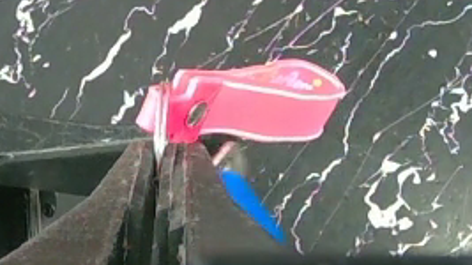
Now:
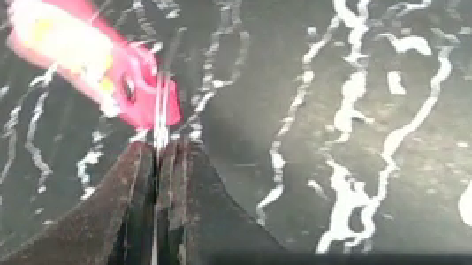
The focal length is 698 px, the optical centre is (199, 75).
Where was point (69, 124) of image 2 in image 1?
[334, 223]
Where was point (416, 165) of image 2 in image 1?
out of view
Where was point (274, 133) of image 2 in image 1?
out of view
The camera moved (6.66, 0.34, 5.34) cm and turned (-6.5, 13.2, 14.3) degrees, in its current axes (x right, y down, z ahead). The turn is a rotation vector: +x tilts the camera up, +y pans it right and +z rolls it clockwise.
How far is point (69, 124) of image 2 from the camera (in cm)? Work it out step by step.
Match in image 1: (334, 223)
Lens distortion: small
With the camera's turn undone = (334, 223) rotated by (6.5, -13.2, -14.3) degrees = (194, 123)
Parallax in x = 194 − 69 = 125 px
Pixels from centre = 194 − 199 = -5 px
Depth = (focal length × move right − pixels from centre × move ahead) ÷ parallax = (698 × 6.66 − (-5) × 5.34) ÷ 125 = (4648.68 − (-26.7)) ÷ 125 = 4675.38 ÷ 125 = 37.4 cm
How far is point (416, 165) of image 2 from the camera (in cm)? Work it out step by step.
Match in image 1: out of view, so can't triangulate
Depth by eye ≈ 32.8 cm
